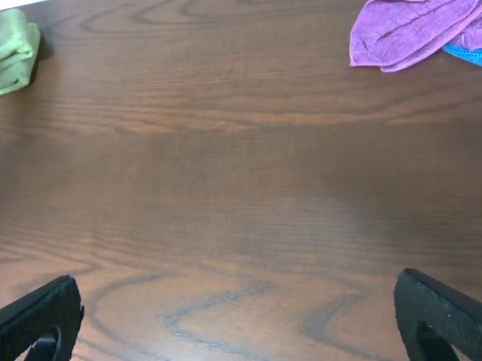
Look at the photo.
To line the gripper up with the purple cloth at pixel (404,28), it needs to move 19.1 centimetres to the right.
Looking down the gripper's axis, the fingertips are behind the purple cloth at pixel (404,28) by 32.5 centimetres.
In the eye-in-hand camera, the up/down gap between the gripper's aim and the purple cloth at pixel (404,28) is 7.5 centimetres up.
